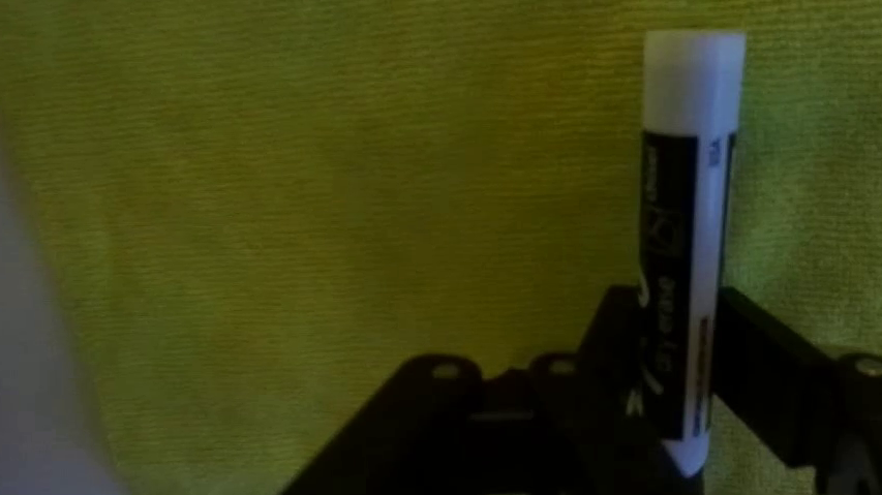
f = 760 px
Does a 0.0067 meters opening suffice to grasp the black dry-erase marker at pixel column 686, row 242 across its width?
No
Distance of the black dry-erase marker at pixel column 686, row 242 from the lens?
Roughly 147 millimeters from the viewpoint.
